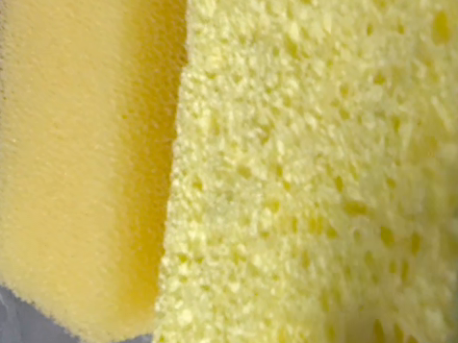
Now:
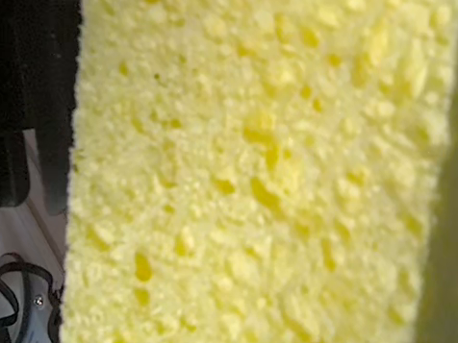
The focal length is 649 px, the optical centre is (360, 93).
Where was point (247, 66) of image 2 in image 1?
moved
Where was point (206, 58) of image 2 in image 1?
moved
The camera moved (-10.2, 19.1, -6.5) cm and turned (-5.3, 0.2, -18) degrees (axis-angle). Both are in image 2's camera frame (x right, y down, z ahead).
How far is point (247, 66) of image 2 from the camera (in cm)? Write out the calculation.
Same point in image 1: it moved, so can't triangulate
Depth by eye ≈ 8.9 cm
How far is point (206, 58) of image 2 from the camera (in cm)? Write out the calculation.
Same point in image 1: it moved, so can't triangulate
Depth by eye ≈ 9.3 cm
